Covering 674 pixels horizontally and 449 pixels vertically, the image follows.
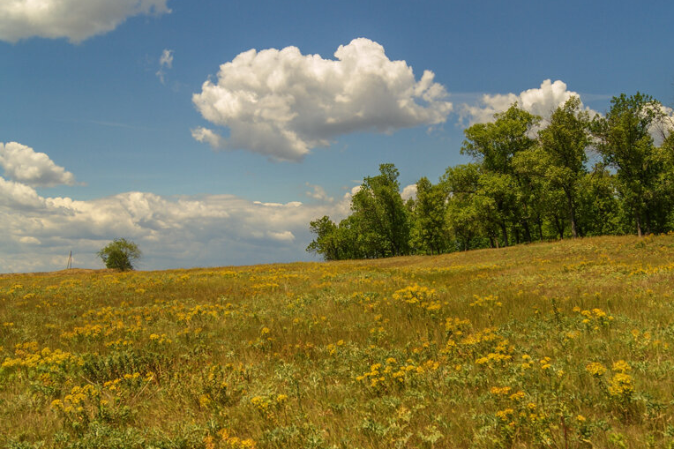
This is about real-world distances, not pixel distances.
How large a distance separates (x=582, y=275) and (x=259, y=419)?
17905 mm

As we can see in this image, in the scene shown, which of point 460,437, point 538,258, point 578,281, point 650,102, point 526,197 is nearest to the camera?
point 460,437

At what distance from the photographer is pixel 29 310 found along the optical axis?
17468 mm

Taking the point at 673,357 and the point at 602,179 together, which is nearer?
the point at 673,357

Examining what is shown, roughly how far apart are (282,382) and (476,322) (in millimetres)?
5568

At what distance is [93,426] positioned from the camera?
19.7ft

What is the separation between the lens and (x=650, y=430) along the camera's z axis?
4513mm

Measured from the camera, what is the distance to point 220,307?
15.0 m

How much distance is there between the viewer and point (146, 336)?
452 inches

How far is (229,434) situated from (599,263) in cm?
2360

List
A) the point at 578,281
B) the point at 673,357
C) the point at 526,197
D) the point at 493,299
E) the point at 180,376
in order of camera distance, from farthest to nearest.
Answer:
the point at 526,197
the point at 578,281
the point at 493,299
the point at 180,376
the point at 673,357

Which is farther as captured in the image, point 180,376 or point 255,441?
point 180,376

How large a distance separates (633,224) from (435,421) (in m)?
72.1

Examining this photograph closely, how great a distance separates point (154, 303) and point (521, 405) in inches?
605

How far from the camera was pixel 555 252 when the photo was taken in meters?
32.2

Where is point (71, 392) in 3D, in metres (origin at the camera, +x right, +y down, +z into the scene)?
(-4.58, 2.93, 7.60)

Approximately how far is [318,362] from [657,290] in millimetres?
11383

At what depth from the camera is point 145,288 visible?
75.9 feet

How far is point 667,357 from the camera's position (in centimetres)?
669

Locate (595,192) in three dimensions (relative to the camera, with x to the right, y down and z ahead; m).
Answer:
(28.72, -3.39, 48.14)

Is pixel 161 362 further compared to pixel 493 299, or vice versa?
pixel 493 299

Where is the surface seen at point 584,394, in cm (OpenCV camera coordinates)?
(322, 222, 557)

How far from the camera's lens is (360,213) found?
70.8m
